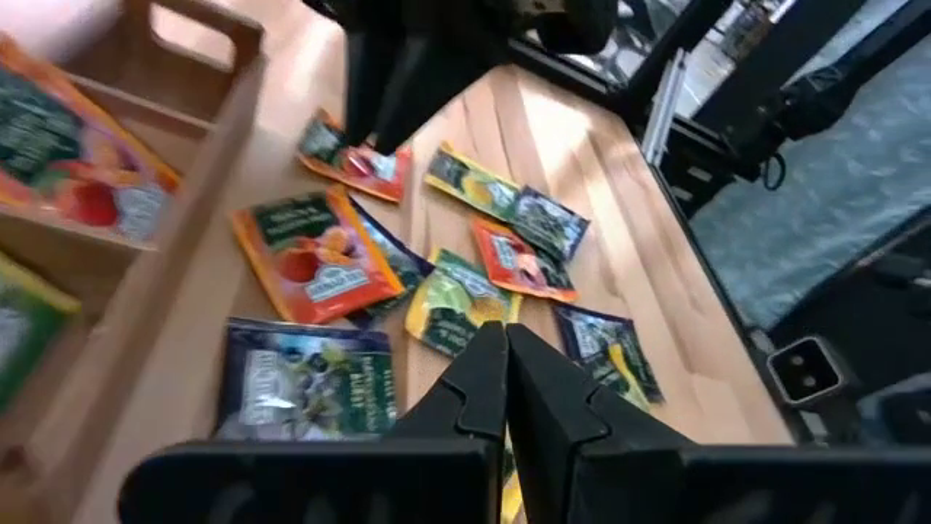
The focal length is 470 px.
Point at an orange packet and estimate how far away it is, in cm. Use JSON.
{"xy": [525, 271], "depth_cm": 32.9}
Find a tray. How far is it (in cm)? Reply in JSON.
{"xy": [182, 96], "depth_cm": 27.7}
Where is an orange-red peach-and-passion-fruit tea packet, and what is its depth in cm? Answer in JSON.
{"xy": [82, 172], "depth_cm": 18.5}
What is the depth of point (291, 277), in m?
0.238
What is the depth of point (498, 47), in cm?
22.4
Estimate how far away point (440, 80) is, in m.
0.227
